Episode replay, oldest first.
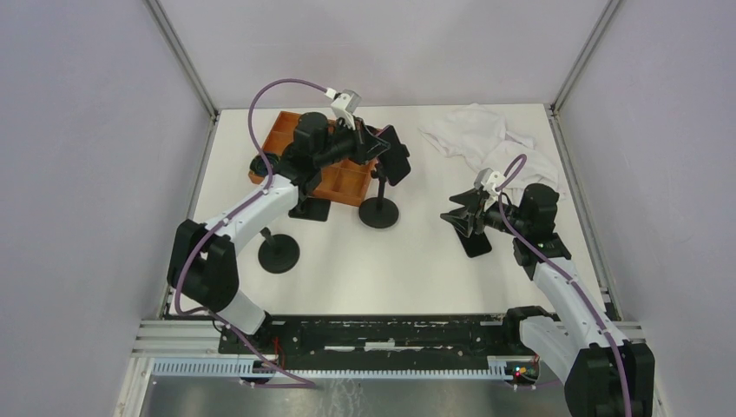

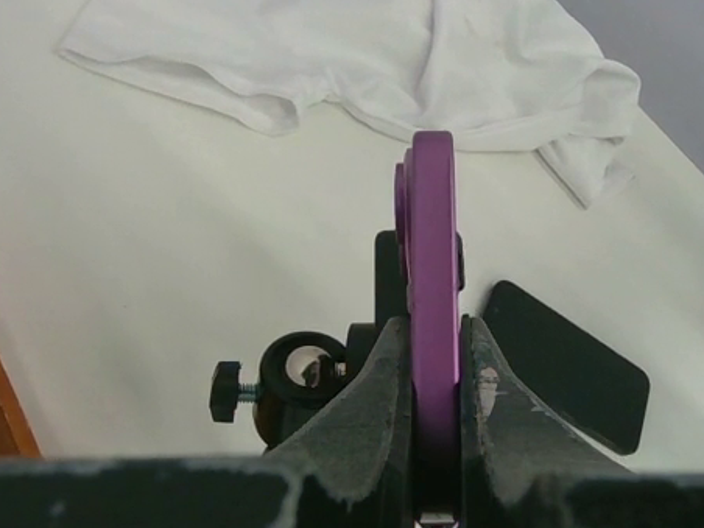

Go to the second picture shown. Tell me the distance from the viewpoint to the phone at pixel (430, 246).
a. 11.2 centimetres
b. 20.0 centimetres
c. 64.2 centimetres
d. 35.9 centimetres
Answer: a.
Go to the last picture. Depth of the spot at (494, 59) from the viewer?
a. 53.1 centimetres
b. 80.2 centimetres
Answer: a.
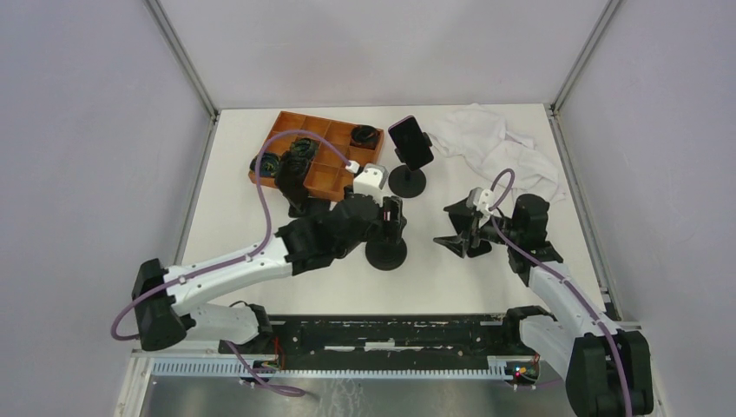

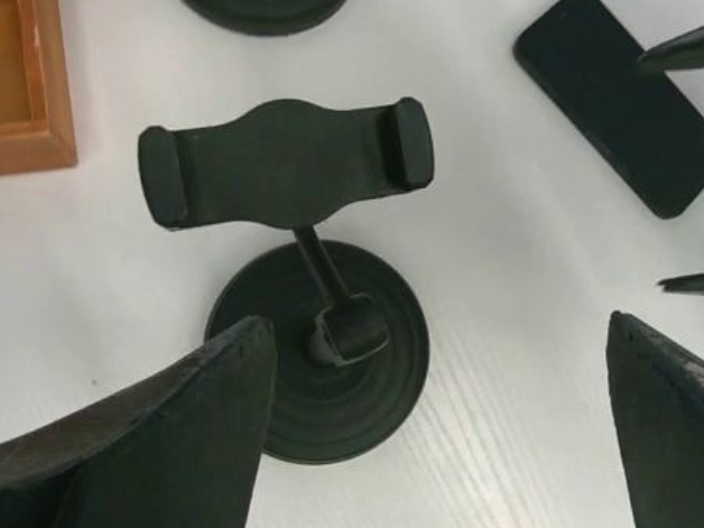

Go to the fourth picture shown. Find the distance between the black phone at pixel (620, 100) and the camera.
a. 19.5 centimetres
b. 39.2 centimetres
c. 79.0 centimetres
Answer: b.
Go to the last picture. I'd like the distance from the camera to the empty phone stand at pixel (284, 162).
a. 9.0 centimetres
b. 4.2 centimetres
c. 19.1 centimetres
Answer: c.
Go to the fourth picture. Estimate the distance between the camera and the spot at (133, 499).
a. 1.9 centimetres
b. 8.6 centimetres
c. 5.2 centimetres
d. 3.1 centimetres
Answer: b.
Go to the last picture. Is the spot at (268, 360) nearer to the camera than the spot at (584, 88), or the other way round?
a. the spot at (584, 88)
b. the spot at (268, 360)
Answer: b.
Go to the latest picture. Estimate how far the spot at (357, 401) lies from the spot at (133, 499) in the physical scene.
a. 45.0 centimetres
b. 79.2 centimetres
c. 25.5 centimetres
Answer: c.
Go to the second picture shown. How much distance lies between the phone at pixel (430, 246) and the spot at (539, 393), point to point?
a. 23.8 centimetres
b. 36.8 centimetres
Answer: b.
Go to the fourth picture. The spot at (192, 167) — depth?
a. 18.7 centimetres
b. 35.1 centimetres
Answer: a.
